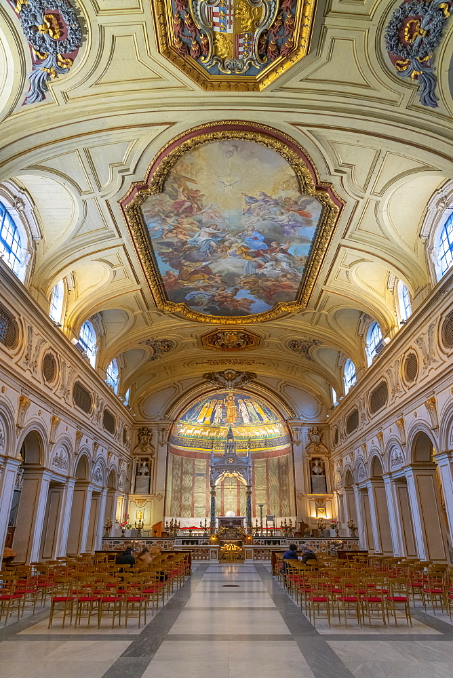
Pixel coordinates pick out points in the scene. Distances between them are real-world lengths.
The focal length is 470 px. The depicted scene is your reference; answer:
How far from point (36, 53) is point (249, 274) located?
1118 centimetres

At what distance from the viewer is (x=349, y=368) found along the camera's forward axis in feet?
88.5

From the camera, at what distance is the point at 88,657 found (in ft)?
20.5

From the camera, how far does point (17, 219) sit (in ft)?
47.3

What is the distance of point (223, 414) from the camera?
37250 millimetres

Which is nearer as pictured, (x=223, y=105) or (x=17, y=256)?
(x=223, y=105)

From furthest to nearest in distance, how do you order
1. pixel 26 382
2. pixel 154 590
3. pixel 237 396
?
pixel 237 396 → pixel 26 382 → pixel 154 590

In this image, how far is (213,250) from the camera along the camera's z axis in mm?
17531

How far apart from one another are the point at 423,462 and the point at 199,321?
12063mm

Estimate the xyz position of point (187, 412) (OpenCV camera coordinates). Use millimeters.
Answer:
(-2965, 5594, 35656)

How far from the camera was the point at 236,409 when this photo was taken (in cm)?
3647

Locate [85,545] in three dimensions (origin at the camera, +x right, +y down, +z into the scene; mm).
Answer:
(-6360, 9288, 21094)

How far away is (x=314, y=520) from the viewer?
30.2m

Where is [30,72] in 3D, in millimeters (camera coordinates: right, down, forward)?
(-4175, -5695, 10008)

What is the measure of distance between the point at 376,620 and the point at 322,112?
11080 mm

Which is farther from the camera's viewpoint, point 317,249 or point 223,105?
point 317,249

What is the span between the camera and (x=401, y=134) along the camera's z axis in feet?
37.6

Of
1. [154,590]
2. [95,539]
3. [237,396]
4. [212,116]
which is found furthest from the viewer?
[237,396]

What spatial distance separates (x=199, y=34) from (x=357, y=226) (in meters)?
8.03

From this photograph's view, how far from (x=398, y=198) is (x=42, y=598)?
48.4ft

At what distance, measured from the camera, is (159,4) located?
359 inches

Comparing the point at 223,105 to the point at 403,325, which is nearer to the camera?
the point at 223,105

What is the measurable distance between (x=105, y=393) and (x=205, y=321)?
639 cm
